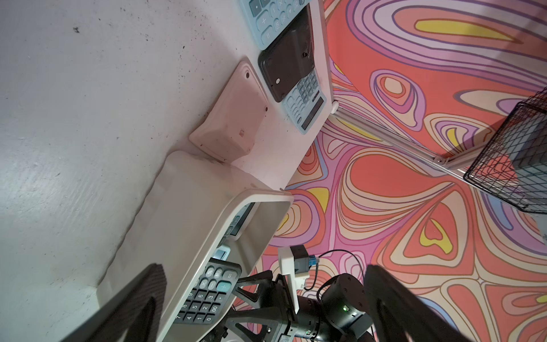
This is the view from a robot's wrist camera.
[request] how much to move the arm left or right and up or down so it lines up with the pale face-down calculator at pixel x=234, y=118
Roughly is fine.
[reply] Left 6 centimetres and up 2 centimetres.
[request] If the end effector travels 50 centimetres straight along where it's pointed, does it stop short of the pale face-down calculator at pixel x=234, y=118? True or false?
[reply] False.
